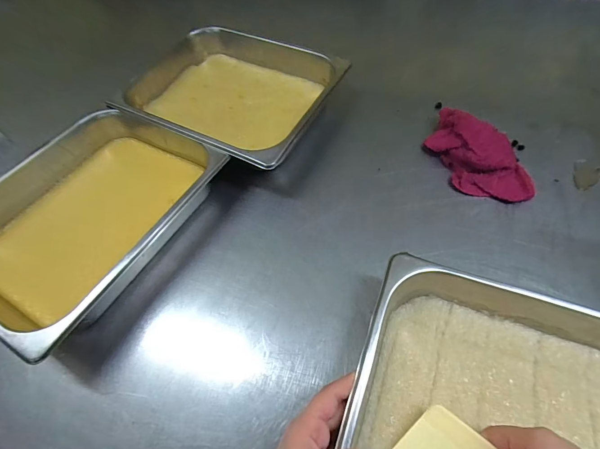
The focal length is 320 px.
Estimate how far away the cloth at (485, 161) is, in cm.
46.9
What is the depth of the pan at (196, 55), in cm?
55.4
